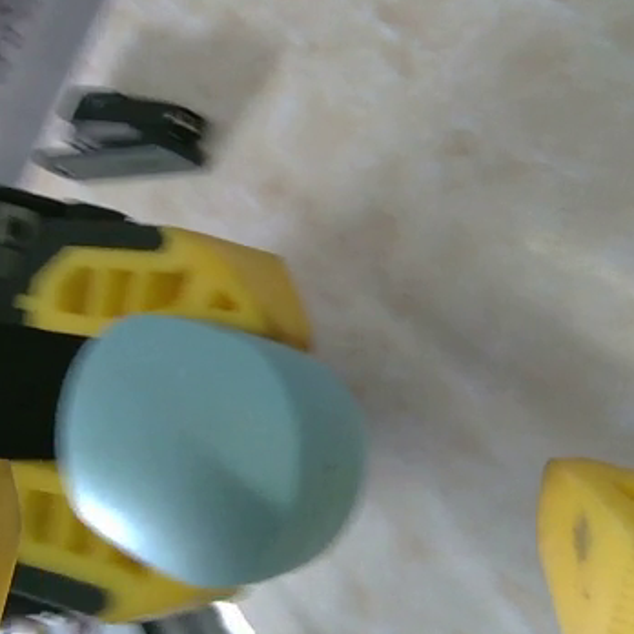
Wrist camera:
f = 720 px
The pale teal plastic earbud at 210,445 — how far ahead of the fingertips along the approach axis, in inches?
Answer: 0.7
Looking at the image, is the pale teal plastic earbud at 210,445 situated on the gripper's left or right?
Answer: left
